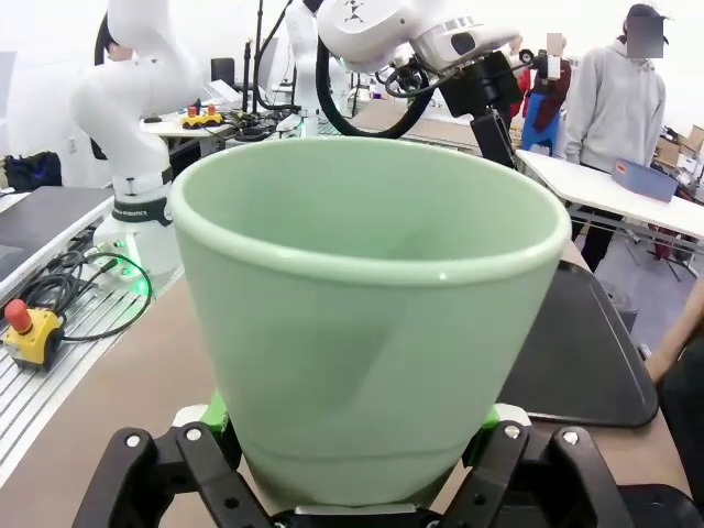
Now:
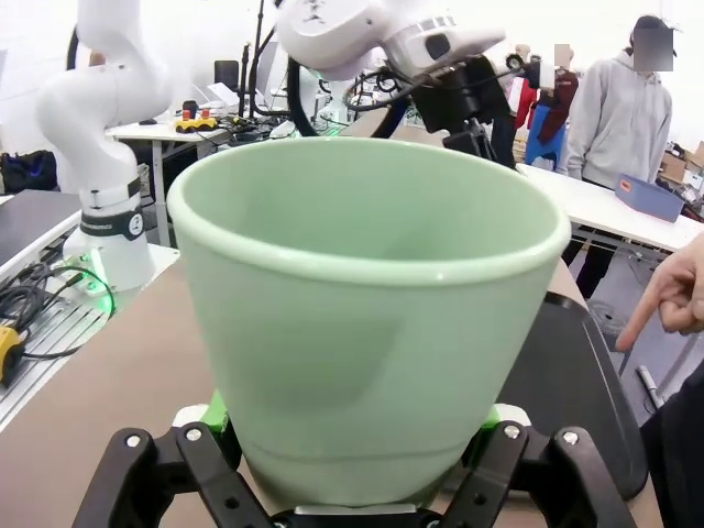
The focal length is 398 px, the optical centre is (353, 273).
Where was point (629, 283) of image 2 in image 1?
[628, 265]
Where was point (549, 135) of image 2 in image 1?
[544, 123]
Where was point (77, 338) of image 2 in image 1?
[116, 320]
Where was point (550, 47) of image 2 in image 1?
[542, 37]
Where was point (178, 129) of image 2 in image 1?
[185, 125]
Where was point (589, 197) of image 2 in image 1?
[587, 180]
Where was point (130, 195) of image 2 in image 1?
[164, 182]
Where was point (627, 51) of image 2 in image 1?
[620, 39]
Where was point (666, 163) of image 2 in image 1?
[660, 147]
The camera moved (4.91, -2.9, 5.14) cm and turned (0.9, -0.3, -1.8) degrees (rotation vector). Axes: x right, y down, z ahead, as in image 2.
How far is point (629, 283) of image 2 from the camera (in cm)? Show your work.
Same point in image 1: (628, 265)
Lens distortion: too large to triangulate
Depth by eye ≈ 256.4 cm
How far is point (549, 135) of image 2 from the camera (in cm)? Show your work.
Same point in image 1: (544, 123)
Lens distortion: too large to triangulate
Depth by eye ≈ 299.6 cm
